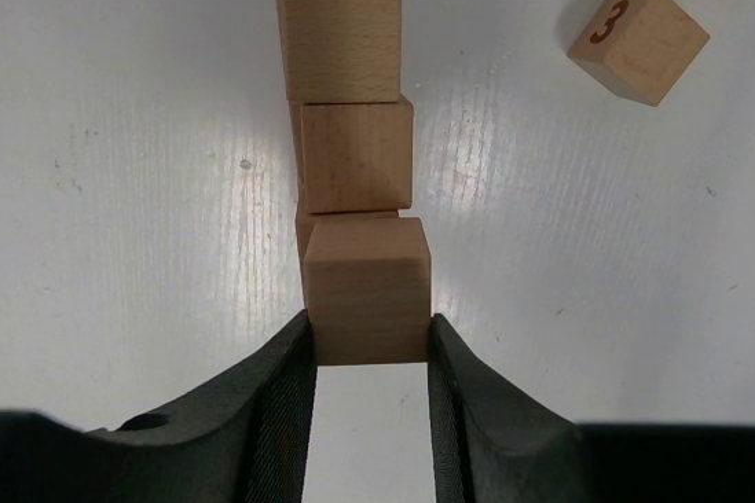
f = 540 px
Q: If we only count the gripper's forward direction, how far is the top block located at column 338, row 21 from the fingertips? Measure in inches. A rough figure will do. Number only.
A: 2
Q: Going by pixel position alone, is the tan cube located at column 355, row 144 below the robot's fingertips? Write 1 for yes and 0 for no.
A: 0
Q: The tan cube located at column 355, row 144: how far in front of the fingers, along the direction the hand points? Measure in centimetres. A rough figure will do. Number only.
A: 3
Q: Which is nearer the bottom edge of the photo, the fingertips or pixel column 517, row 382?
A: pixel column 517, row 382
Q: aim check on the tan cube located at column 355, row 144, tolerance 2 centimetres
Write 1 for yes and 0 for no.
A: 0
